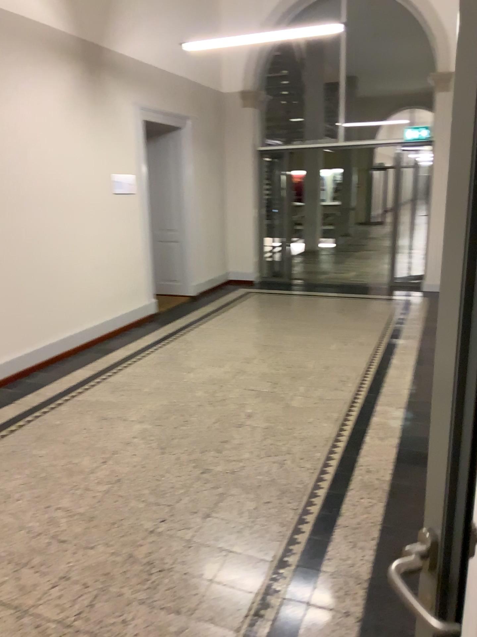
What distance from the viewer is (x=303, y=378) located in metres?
4.38

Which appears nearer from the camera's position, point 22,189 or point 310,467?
point 310,467

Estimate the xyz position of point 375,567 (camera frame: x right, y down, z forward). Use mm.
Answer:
(577, 1071, 2203)

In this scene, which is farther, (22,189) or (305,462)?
(22,189)

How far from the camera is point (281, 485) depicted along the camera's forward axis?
2852 mm

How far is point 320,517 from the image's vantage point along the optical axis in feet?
8.40

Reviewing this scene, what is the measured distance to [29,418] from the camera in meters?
3.72

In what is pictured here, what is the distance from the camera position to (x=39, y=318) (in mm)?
4867

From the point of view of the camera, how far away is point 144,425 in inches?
141

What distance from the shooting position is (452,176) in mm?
671

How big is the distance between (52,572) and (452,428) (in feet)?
6.81

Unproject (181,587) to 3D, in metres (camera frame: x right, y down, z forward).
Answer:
(-0.23, 1.12, 2.14)

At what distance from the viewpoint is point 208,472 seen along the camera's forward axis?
2982 mm

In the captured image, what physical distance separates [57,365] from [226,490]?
2558 millimetres

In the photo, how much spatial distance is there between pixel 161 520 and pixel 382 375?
246 centimetres

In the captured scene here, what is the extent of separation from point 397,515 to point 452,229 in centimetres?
222

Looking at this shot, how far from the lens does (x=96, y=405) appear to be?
3.92 metres

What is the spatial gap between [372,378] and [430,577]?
3630 mm

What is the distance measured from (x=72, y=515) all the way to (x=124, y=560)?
0.47 metres

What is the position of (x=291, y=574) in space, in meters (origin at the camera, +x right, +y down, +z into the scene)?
(0.22, 1.09, 2.19)
